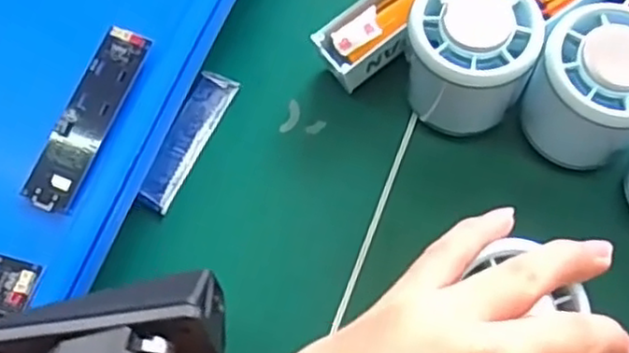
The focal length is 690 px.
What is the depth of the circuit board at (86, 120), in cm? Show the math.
Edge pixels: (130, 31), (41, 209)
True size ~ 9.4 cm
Size in pixels = sqrt((130 - 41)**2 + (209 - 31)**2) = 199 px
Distance = focal length * true size / size in pixels = 690 * 9.4 / 199 = 32.6 cm
